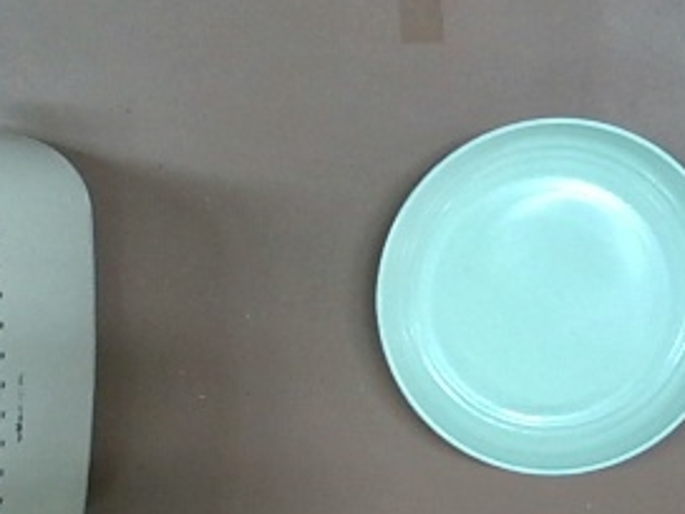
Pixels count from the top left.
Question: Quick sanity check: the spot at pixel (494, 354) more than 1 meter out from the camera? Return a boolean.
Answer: false

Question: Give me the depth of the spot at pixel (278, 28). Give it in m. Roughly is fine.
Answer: About 0.56 meters.

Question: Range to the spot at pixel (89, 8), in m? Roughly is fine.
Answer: Maybe 0.56 meters.

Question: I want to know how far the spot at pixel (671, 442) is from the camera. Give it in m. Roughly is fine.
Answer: Depth: 0.56 meters.

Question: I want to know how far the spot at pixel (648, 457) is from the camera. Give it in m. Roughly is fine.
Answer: The spot at pixel (648, 457) sits about 0.56 meters away.

